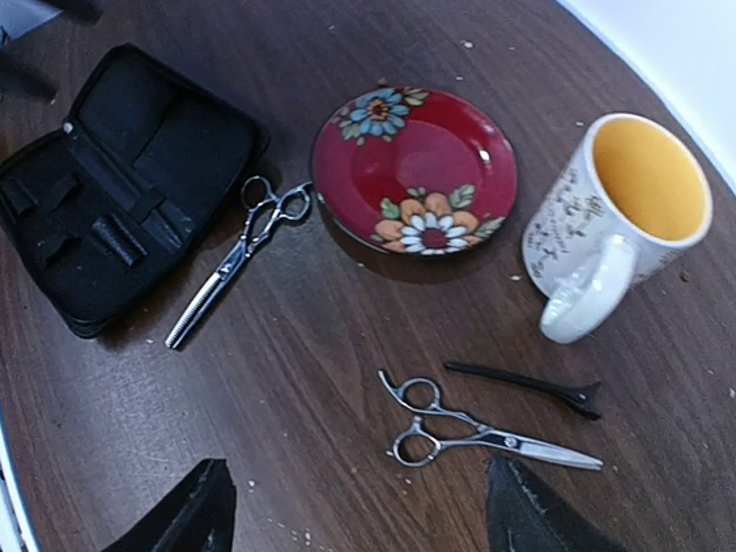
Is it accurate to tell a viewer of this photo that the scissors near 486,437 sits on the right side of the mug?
no
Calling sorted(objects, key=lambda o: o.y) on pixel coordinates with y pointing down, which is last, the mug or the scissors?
the scissors
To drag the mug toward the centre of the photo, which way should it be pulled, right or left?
left
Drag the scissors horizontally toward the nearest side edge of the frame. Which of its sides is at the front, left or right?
right
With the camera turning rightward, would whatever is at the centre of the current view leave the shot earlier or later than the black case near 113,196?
later
